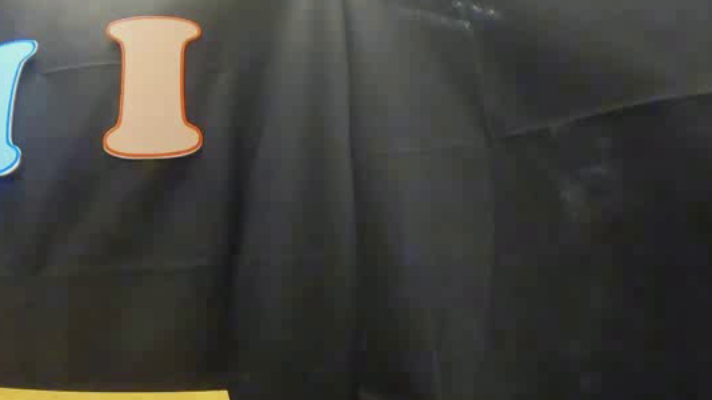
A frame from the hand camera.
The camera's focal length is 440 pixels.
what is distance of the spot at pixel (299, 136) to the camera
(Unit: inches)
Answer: Approximately 27.4 inches
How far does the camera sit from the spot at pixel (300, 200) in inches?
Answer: Approximately 26.8 inches
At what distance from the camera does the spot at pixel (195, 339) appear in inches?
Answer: Approximately 24.3 inches
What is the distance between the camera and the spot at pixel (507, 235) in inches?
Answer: Approximately 26.6 inches
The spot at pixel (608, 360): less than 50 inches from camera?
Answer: Yes
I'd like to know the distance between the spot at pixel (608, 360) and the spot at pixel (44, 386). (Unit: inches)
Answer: Approximately 35.6 inches
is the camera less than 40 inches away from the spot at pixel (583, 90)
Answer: Yes
